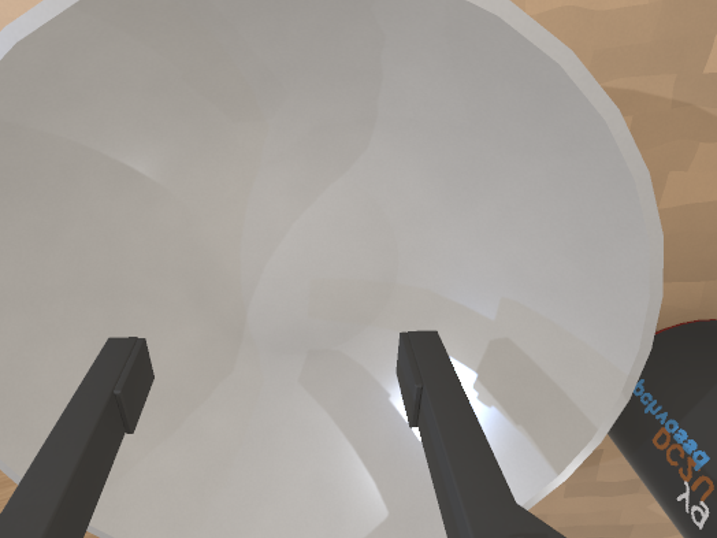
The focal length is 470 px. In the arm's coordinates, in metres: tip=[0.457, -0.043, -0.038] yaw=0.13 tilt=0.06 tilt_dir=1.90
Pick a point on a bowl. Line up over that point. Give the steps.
Bowl: at (282, 244)
Where the gripper would land: (281, 286)
Gap right in the image ≈ 0.001 m
Gap up in the image ≈ 0.017 m
Image right, in the arm's axes = (cos(yaw), sin(yaw)) = (cos(0.13), sin(0.13)) = (0.992, 0.130)
Image up, in the arm's axes = (-sin(yaw), cos(yaw)) = (-0.130, 0.992)
Move = gap right × image right + gap up × image up = 0.001 × (0.992, 0.130) + 0.017 × (-0.130, 0.992) = (-0.001, 0.017) m
Goal = tip + move = (0.457, -0.043) + (-0.001, 0.017) = (0.456, -0.026) m
Length of the move = √((-0.001)² + 0.017²) = 0.017 m
Lined up before moving (within 0.02 m)? 0.017 < 0.02, so yes
